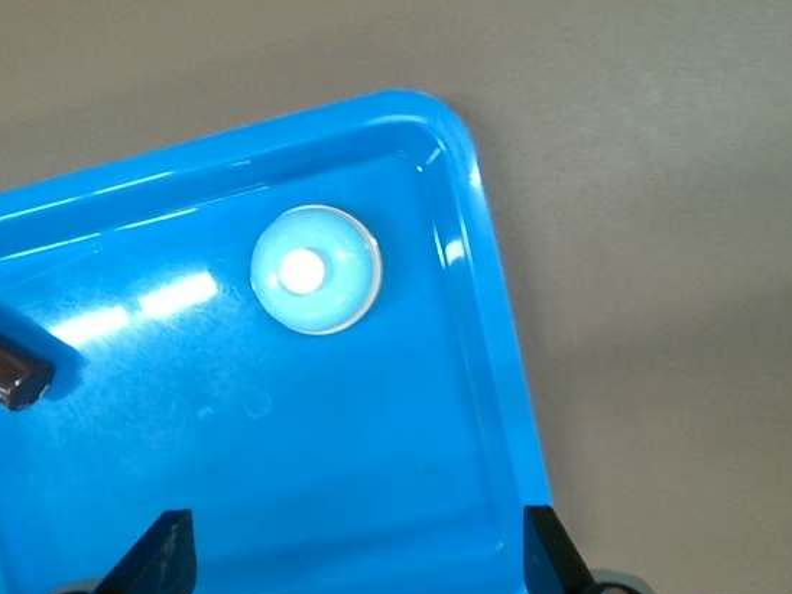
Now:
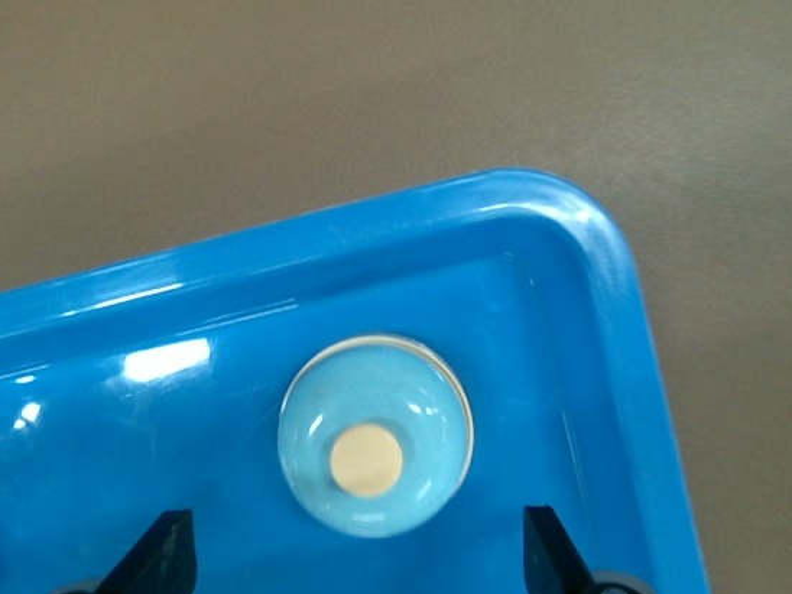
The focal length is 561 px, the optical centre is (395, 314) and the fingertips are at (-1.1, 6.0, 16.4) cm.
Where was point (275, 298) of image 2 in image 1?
[249, 182]
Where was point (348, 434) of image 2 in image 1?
[290, 255]
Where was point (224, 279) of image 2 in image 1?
[209, 166]
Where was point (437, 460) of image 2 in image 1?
[349, 278]
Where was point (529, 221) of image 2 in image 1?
[410, 126]
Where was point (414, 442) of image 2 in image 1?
[333, 264]
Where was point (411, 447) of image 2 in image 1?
[331, 267]
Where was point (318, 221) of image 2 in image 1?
[273, 125]
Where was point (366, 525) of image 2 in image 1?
[307, 321]
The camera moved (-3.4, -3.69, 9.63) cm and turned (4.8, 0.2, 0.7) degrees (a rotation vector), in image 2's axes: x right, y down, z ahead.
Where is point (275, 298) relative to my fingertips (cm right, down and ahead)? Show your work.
Same point in image 1: (249, 182)
Lens distortion: small
Corrected for the turn = (249, 182) rotated by (-4.8, -0.2, -0.7) degrees = (248, 232)
Disparity in y = 232 - 298 = -66 px
Pixels from centre = 232 - 314 = -82 px
Depth = (focal length · move down - pixels from centre · move ahead) / disparity = (561 · (-3.69) - (-82) · 9.63) / (-66) = (-2070.09 - (-789.66)) / (-66) = -1280.43 / (-66) = 19.4 cm
Right of the camera = (x - centre x) · depth / focal length = (275 - 395) · 19.4 / 561 = -4.1 cm
Down from the camera = (y - centre y) · depth / focal length = (298 - 314) · 19.4 / 561 = -0.6 cm
From the fingertips = (right, down, depth) - fingertips = (-4.1, -0.6, 19.4) - (-1.1, 6.0, 16.4) = (-3.0, -6.6, 3.0) cm
Between the fingers? no
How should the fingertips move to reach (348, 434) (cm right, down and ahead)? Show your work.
Same point in image 1: (290, 255)
Lens distortion: small
Corrected for the turn = (290, 255) rotated by (-4.8, -0.2, -0.7) degrees = (288, 303)
Disparity in y = 303 - 434 = -131 px
Pixels from centre = 303 - 314 = -11 px
Depth = (focal length · move down - pixels from centre · move ahead) / disparity = (561 · (-3.69) - (-11) · 9.63) / (-131) = (-2070.09 - (-105.93)) / (-131) = -1964.16 / (-131) = 15.0 cm
Right of the camera = (x - centre x) · depth / focal length = (348 - 395) · 15.0 / 561 = -1.3 cm
Down from the camera = (y - centre y) · depth / focal length = (434 - 314) · 15.0 / 561 = 3.2 cm
From the fingertips = (right, down, depth) - fingertips = (-1.3, 3.2, 15.0) - (-1.1, 6.0, 16.4) = (-0.2, -2.8, -1.4) cm
Between the fingers? no
